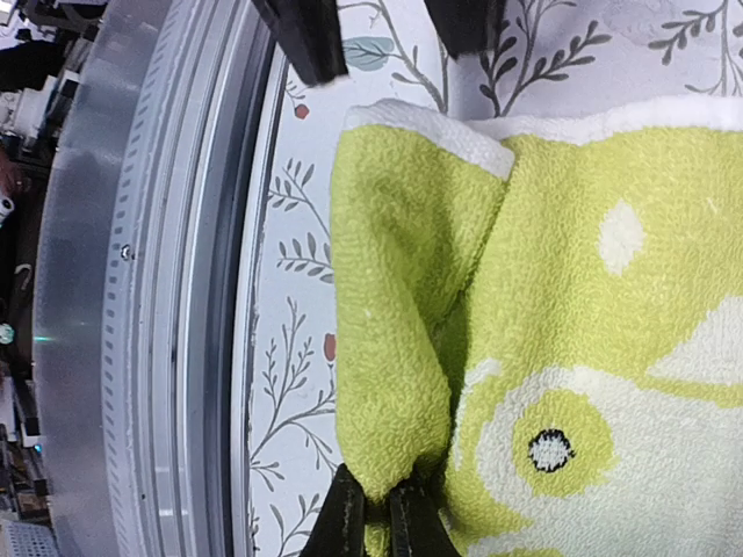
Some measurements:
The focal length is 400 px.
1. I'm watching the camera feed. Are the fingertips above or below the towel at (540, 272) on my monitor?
below
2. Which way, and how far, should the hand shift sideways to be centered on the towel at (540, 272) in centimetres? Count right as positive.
3.3
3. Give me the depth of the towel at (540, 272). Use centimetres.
7.7
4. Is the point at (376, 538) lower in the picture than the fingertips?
yes
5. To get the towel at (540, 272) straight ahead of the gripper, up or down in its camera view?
up
